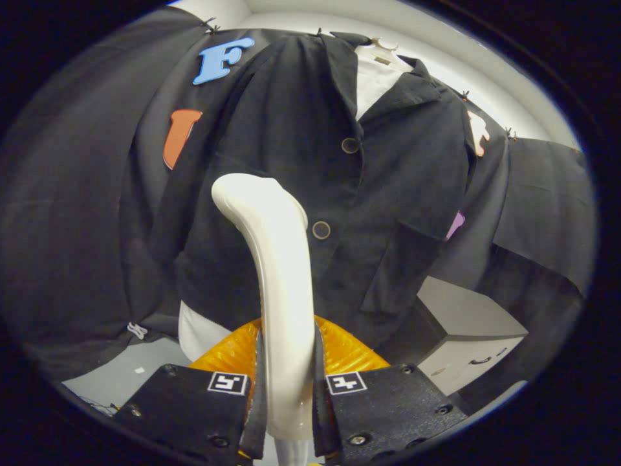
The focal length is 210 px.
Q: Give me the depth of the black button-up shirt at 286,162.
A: 22.7 centimeters
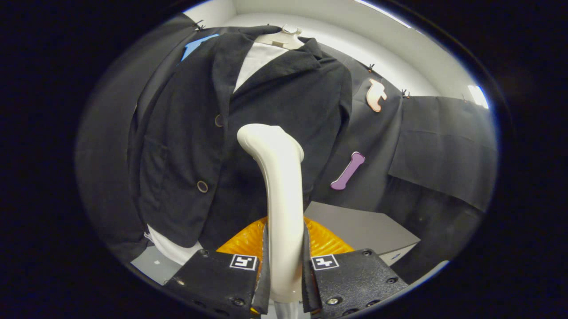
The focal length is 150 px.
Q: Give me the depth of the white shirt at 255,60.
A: 19.2 centimeters
